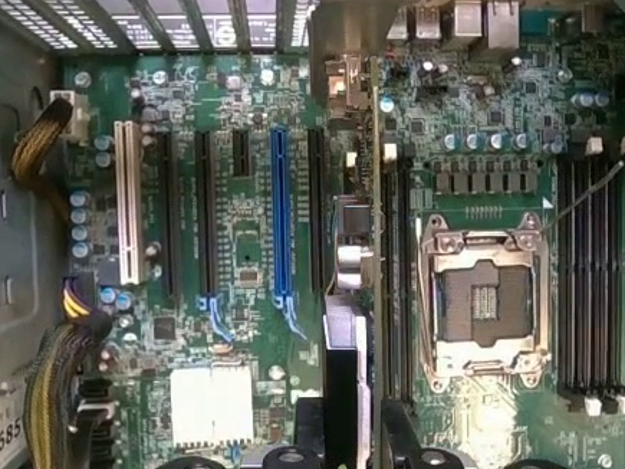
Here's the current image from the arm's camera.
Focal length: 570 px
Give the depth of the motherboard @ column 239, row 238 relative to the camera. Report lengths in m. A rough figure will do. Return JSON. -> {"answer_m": 0.31}
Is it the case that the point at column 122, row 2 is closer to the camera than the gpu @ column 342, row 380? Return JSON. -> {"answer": false}
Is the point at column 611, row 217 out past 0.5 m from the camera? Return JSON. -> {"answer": false}
